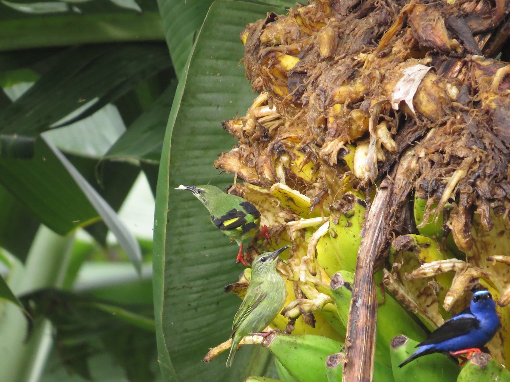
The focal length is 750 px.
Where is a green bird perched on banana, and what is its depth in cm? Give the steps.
Location: (259, 299)
Edge pixels: (228, 366), (282, 246)
Span in the image = sqrt((282 - 228)^2 + (366 - 246)^2) = 132 px
Real span ≈ 13.4 cm
Distance from the camera = focal length * real span / span in the image = 750 * 13.4 / 132 = 76.1 cm
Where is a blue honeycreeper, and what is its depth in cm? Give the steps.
Location: (462, 330)
Edge pixels: (399, 366), (495, 308)
Span in the image = sqrt((495 - 399)^2 + (366 - 308)^2) = 112 px
Real span ≈ 8.8 cm
Distance from the camera = focal length * real span / span in the image = 750 * 8.8 / 112 = 58.9 cm
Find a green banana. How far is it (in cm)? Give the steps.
Location: (385, 315)
Edge pixels: (332, 277), (423, 338)
Span in the image = sqrt((423 - 332)^2 + (338 - 277)^2) = 110 px
Real span ≈ 9.5 cm
Distance from the camera = focal length * real span / span in the image = 750 * 9.5 / 110 = 64.8 cm
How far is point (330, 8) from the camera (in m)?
0.792
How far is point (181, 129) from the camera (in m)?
0.861
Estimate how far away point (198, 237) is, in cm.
89.8
